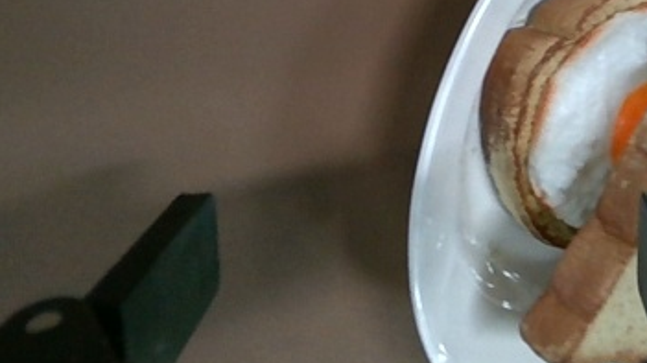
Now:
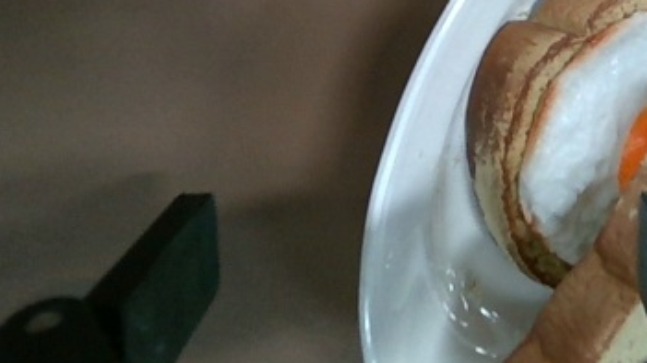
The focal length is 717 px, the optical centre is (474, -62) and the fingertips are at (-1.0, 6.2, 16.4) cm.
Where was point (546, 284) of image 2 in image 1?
[557, 246]
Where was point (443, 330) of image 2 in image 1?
[473, 293]
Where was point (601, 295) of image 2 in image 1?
[603, 252]
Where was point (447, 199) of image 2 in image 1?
[468, 183]
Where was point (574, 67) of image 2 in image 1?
[567, 65]
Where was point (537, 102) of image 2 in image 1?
[538, 97]
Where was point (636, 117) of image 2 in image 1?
[623, 101]
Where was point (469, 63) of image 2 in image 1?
[480, 69]
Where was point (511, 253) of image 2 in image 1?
[525, 223]
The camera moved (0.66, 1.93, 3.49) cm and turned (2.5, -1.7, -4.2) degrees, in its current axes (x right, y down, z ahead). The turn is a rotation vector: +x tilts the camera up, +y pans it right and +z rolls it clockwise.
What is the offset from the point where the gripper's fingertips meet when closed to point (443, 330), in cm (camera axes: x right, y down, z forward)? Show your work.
Same point in image 1: (473, 293)
Lens distortion: small
Corrected for the turn = (473, 293) rotated by (-2.5, 1.7, 4.2) degrees = (467, 332)
Shift in x = 467 - 443 = 24 px
Pixels from centre = 467 - 474 = -7 px
Depth = (focal length × move right - pixels from centre × move ahead) / shift = (717 × 0.66 - (-7) × 3.49) / 24 = (473.22 - (-24.43)) / 24 = 497.65 / 24 = 20.7 cm
Right of the camera = (x - centre x) × depth / focal length = (443 - 474) × 20.7 / 717 = -0.9 cm
Down from the camera = (y - centre y) × depth / focal length = (330 - (-62)) × 20.7 / 717 = 11.3 cm
Offset = (right, down, depth) - fingertips = (-0.9, 11.3, 20.7) - (-1.0, 6.2, 16.4) = (0.1, 5.1, 4.3) cm
Between the fingers? no
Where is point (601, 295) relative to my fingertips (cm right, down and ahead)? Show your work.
Same point in image 1: (603, 252)
Lens distortion: small
Corrected for the turn = (603, 252) rotated by (-2.5, 1.7, 4.2) degrees = (603, 302)
Shift in y = 302 - 295 = 7 px, too small to triangulate
Depth ≈ 18.4 cm
Right of the camera = (x - centre x) × depth / focal length = (601 - 474) × 18.4 / 717 = 3.3 cm
Down from the camera = (y - centre y) × depth / focal length = (295 - (-62)) × 18.4 / 717 = 9.2 cm
Offset = (right, down, depth) - fingertips = (3.3, 9.2, 18.4) - (-1.0, 6.2, 16.4) = (4.3, 3.0, 2.0) cm
Between the fingers? no
